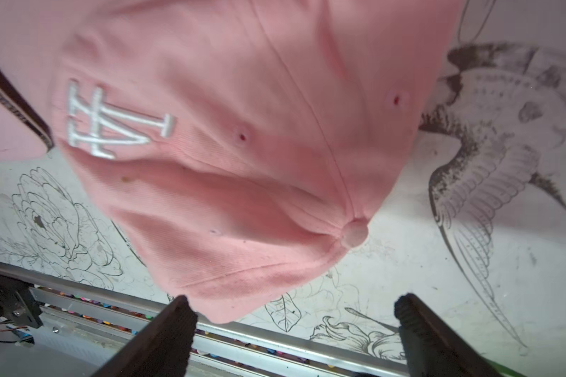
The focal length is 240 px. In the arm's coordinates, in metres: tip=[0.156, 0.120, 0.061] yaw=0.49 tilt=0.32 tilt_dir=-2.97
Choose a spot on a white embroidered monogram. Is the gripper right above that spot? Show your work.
White embroidered monogram: at (98, 111)
Spot straight below the gripper: (312, 262)
Gap right in the image ≈ -0.084 m
Gap up in the image ≈ 0.068 m
Image right, in the arm's axes = (cos(yaw), sin(yaw)) = (cos(0.49), sin(0.49)) = (0.882, 0.471)
Image up, in the arm's axes = (-sin(yaw), cos(yaw)) = (-0.471, 0.882)
Move = gap right * image right + gap up * image up = -0.084 * (0.882, 0.471) + 0.068 * (-0.471, 0.882) = (-0.106, 0.020) m
Target = tip + move = (0.156, 0.120) + (-0.106, 0.020) = (0.050, 0.140) m
Length of the move = sqrt((-0.106)^2 + 0.020^2) = 0.108 m
Lined up (within 0.02 m)? 0.108 >= 0.02, so no
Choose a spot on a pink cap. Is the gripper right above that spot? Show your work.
Pink cap: at (242, 87)
Spot straight below the gripper: (312, 262)
Gap right in the image ≈ -0.026 m
Gap up in the image ≈ 0.077 m
Image right, in the arm's axes = (cos(yaw), sin(yaw)) = (cos(0.49), sin(0.49)) = (0.882, 0.471)
Image up, in the arm's axes = (-sin(yaw), cos(yaw)) = (-0.471, 0.882)
Move = gap right * image right + gap up * image up = -0.026 * (0.882, 0.471) + 0.077 * (-0.471, 0.882) = (-0.059, 0.056) m
Target = tip + move = (0.156, 0.120) + (-0.059, 0.056) = (0.097, 0.176) m
Length of the move = sqrt((-0.059)^2 + 0.056^2) = 0.081 m
Lined up (within 0.02 m)? 0.081 >= 0.02, so no
